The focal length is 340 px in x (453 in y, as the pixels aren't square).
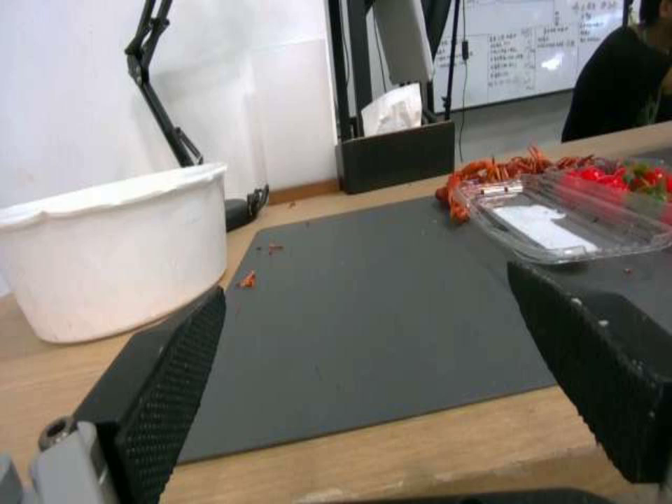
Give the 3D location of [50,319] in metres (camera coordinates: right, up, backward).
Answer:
(-0.251, -0.043, -0.297)

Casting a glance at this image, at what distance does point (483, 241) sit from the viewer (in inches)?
13.24

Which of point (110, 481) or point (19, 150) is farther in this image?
point (19, 150)

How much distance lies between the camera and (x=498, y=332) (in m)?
0.210

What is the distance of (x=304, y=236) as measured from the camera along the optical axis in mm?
467

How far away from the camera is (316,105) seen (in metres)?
0.693

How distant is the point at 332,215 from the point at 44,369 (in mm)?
366

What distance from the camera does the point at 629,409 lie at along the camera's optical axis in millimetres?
71

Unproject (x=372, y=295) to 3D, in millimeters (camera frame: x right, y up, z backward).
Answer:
(31, -26, -283)

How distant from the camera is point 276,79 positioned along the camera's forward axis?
67.8 centimetres

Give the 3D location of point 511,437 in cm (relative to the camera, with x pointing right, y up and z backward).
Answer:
(7.8, -6.1, -15.0)

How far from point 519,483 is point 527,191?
1.048 ft

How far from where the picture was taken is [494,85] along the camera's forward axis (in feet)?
8.319

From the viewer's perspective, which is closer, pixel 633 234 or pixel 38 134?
pixel 633 234

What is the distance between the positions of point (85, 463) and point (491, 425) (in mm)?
154

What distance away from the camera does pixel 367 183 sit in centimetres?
66.0

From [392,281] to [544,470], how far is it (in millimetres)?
171

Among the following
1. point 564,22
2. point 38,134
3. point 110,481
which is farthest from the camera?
point 564,22

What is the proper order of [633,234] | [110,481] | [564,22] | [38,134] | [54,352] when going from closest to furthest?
[110,481] → [633,234] → [54,352] → [38,134] → [564,22]

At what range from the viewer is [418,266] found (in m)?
0.315

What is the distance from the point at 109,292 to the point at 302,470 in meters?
0.230

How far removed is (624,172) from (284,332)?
14.13 inches

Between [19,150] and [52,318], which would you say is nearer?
[52,318]
